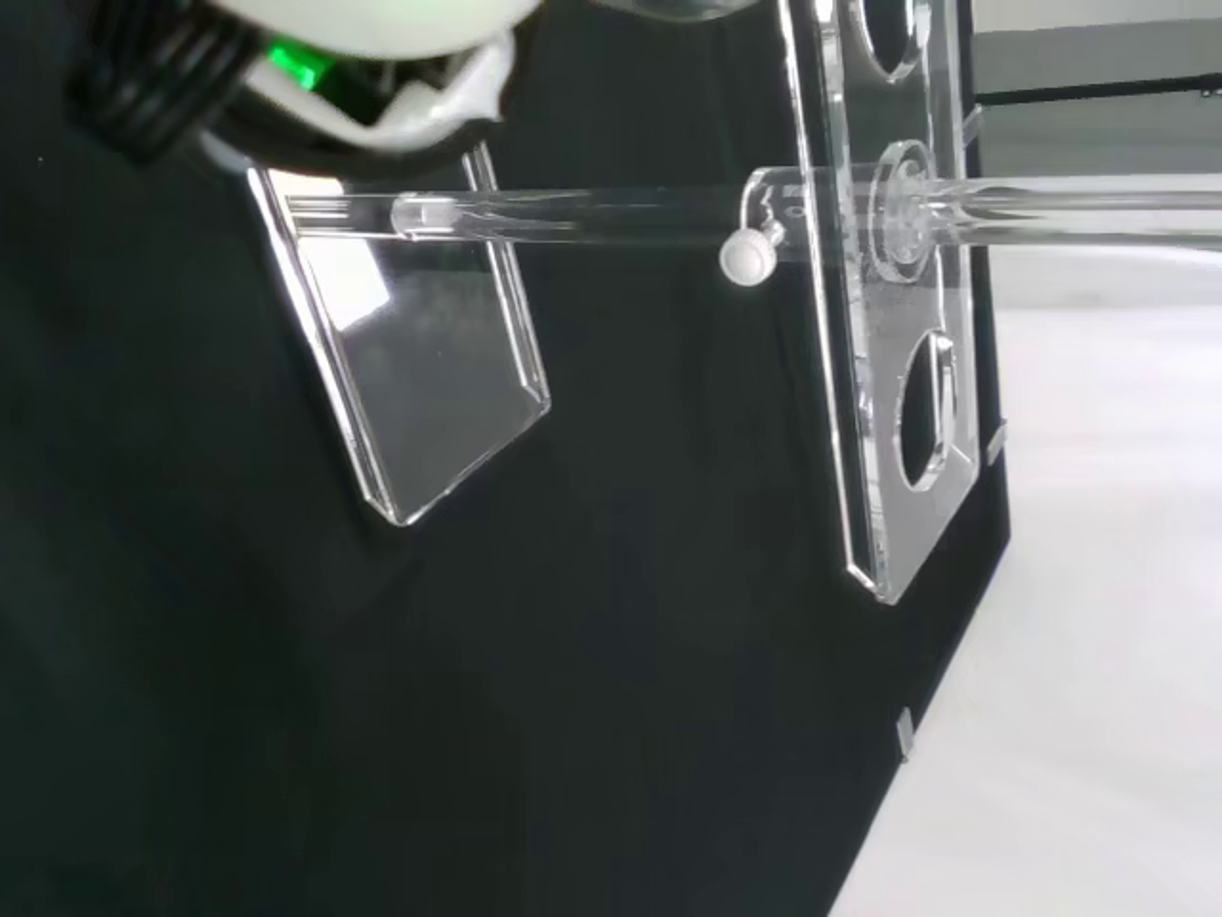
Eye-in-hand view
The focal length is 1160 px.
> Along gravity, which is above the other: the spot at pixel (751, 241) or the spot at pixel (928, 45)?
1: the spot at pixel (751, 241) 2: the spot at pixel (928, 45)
2: the spot at pixel (928, 45)
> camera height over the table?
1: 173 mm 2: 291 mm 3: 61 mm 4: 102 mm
2: 291 mm
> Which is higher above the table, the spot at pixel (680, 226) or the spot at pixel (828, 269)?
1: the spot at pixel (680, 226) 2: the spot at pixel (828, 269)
2: the spot at pixel (828, 269)
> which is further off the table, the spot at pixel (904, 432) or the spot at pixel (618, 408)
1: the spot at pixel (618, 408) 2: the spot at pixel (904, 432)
2: the spot at pixel (904, 432)
